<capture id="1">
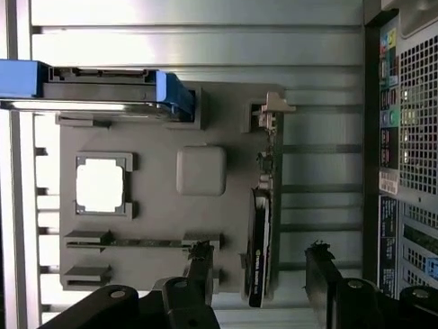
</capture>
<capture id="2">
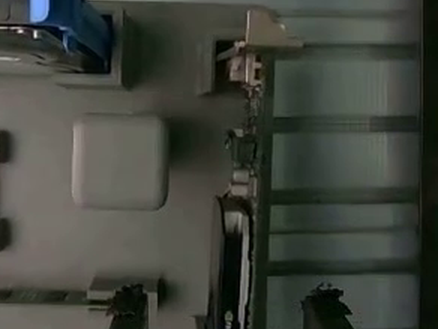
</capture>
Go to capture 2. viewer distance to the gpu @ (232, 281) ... 25 centimeters
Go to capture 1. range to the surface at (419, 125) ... 26 centimeters
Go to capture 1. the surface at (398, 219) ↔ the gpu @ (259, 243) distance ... 15 centimeters
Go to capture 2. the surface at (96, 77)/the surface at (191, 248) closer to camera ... the surface at (96, 77)
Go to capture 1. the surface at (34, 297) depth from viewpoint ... 37 centimeters
